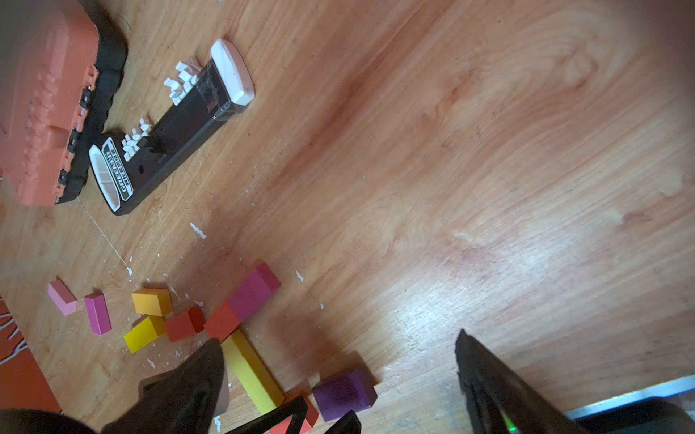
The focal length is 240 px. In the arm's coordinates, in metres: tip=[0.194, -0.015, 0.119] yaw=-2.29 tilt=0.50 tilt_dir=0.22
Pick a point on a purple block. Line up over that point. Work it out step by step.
Purple block: at (348, 392)
Spot straight below the gripper: (397, 257)
Gap right in the picture ≈ -0.035 m
Gap up in the picture ≈ -0.120 m
Picture right, in the arm's axes = (cos(yaw), sin(yaw)) = (cos(-2.29), sin(-2.29)) = (-0.659, -0.752)
Picture up, in the arm's axes = (-sin(yaw), cos(yaw)) = (0.752, -0.659)
Move = gap right · picture right + gap up · picture up = -0.035 · (-0.659, -0.752) + (-0.120) · (0.752, -0.659) = (-0.067, 0.105) m
Goal = tip + move = (0.194, -0.015) + (-0.067, 0.105) = (0.127, 0.090) m
Distance to move = √((-0.067)² + 0.105²) = 0.125 m
Already lined up (within 0.02 m)? 0.125 ≥ 0.02, so no
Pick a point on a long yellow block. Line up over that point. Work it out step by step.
Long yellow block: at (244, 364)
Spot straight below the gripper: (397, 257)
Gap right in the picture ≈ -0.158 m
Gap up in the picture ≈ -0.136 m
Picture right, in the arm's axes = (cos(yaw), sin(yaw)) = (cos(-2.29), sin(-2.29)) = (-0.659, -0.752)
Picture up, in the arm's axes = (-sin(yaw), cos(yaw)) = (0.752, -0.659)
Move = gap right · picture right + gap up · picture up = -0.158 · (-0.659, -0.752) + (-0.136) · (0.752, -0.659) = (0.002, 0.208) m
Goal = tip + move = (0.194, -0.015) + (0.002, 0.208) = (0.196, 0.193) m
Distance to move = √(0.002² + 0.208²) = 0.208 m
Already lined up (within 0.02 m)? 0.208 ≥ 0.02, so no
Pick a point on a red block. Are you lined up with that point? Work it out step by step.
Red block: at (184, 324)
Spot straight below the gripper: (397, 257)
Gap right in the picture ≈ -0.254 m
Gap up in the picture ≈ -0.117 m
Picture right, in the arm's axes = (cos(yaw), sin(yaw)) = (cos(-2.29), sin(-2.29)) = (-0.659, -0.752)
Picture up, in the arm's axes = (-sin(yaw), cos(yaw)) = (0.752, -0.659)
Move = gap right · picture right + gap up · picture up = -0.254 · (-0.659, -0.752) + (-0.117) · (0.752, -0.659) = (0.079, 0.268) m
Goal = tip + move = (0.194, -0.015) + (0.079, 0.268) = (0.273, 0.253) m
Distance to move = √(0.079² + 0.268²) = 0.279 m
Lined up (within 0.02 m)? 0.279 ≥ 0.02, so no
